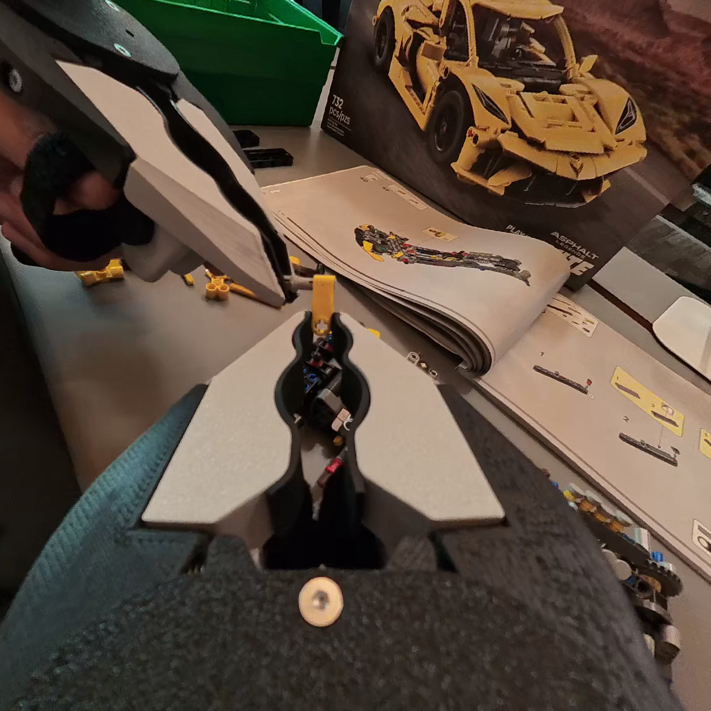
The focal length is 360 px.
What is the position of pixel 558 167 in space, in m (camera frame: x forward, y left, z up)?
(0.365, -0.193, 0.181)

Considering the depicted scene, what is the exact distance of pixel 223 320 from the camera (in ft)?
0.774

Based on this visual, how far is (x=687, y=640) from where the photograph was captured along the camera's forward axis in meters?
0.203

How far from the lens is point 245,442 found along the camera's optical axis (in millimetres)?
77

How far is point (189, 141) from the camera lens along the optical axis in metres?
0.143

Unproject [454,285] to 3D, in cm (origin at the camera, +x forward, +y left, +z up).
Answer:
(29.2, -7.6, 5.5)

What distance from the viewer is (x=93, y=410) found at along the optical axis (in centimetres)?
17.3

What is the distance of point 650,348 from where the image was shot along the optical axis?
387 millimetres

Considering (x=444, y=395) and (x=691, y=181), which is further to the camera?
(x=691, y=181)

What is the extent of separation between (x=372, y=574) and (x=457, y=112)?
0.454 meters

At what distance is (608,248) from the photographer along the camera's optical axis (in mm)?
375

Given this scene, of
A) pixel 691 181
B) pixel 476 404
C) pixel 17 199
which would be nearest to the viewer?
pixel 17 199

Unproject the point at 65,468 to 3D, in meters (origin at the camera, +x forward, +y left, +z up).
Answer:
(0.145, 0.125, -0.049)

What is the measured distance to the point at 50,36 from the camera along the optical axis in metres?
0.111

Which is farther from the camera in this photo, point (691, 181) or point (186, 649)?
point (691, 181)

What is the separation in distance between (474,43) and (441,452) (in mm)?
433

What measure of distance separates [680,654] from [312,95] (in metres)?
0.580

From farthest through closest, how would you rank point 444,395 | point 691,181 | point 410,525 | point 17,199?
1. point 691,181
2. point 17,199
3. point 444,395
4. point 410,525

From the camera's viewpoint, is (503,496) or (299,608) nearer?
(299,608)

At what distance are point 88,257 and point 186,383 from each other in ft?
0.269

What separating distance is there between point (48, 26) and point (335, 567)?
0.760ft

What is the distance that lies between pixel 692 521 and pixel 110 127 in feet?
1.227

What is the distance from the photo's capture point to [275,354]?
105mm
